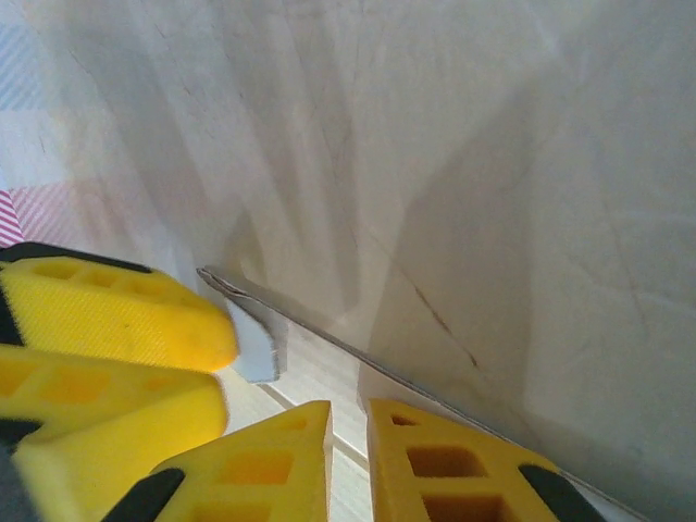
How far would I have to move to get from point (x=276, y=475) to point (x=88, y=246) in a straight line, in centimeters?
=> 23.6 cm.
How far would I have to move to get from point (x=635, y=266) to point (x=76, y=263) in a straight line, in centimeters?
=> 13.8 cm.
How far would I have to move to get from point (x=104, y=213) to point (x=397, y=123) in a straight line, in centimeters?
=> 18.7 cm.
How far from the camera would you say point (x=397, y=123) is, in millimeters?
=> 71 mm.
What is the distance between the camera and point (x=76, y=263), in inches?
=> 5.0 in.
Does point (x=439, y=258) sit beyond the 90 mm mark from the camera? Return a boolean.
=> False
